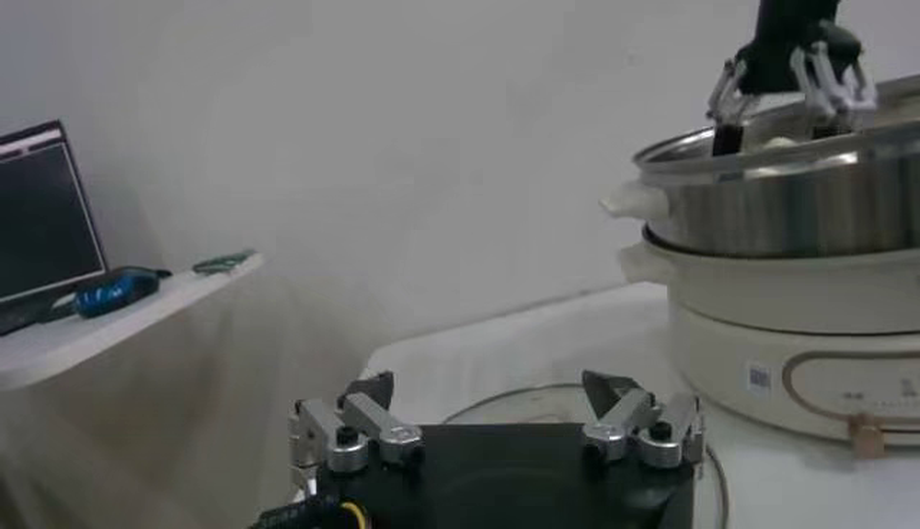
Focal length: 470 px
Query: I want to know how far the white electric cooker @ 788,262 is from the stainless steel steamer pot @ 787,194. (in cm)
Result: 4.4 centimetres
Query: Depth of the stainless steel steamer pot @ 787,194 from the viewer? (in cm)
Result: 29.7 centimetres
